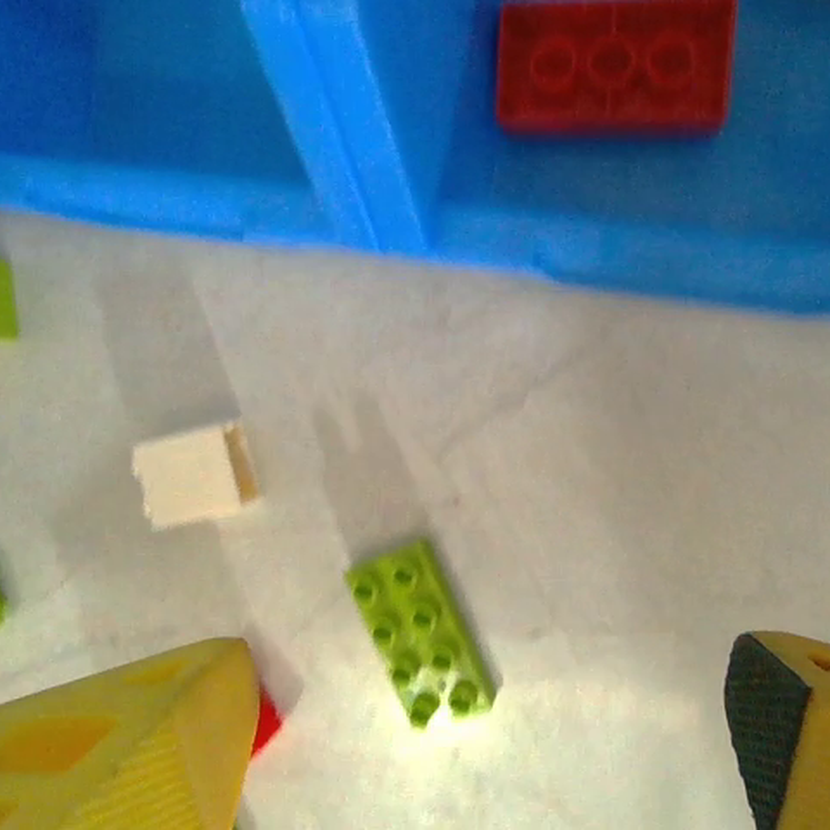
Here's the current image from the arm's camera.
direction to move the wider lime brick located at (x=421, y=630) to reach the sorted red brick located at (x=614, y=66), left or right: right
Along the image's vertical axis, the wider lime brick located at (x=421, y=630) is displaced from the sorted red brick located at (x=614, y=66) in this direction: down.
